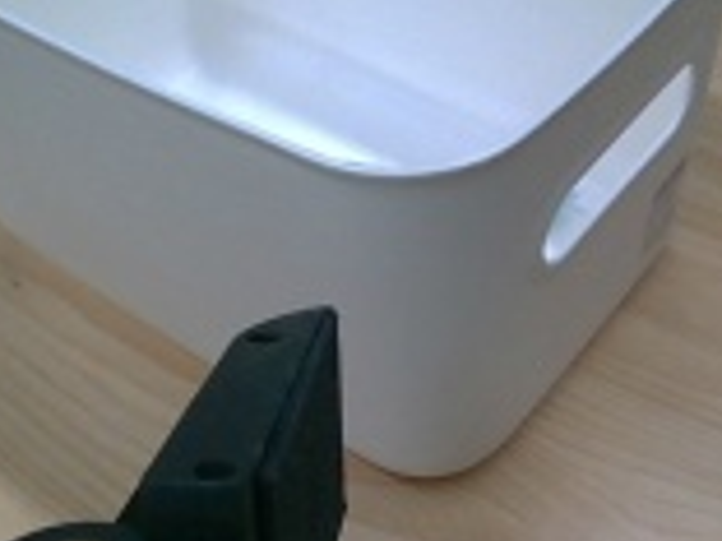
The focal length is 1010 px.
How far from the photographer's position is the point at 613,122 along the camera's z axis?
0.257 meters

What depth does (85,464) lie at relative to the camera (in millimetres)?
352

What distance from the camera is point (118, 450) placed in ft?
1.164

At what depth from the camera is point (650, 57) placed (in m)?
0.256

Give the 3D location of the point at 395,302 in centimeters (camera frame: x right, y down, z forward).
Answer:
(0.9, 0.8, 25.3)

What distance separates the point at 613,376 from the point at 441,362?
0.351 ft

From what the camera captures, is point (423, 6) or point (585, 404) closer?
point (585, 404)

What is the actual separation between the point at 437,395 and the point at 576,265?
0.182 feet

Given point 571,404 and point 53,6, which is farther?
point 53,6

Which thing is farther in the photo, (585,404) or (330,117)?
(330,117)

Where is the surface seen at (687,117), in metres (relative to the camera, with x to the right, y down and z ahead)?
(0.104, -0.048, 0.314)

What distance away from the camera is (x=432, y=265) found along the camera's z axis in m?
0.239

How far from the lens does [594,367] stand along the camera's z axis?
0.355 metres

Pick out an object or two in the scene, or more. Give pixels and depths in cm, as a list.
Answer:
- bin (307, 80): 46.9 cm

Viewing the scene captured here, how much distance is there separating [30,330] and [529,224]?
0.744 ft

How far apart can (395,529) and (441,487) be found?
0.021 m

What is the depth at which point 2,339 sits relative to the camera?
39.6 centimetres

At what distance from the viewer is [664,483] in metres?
0.321
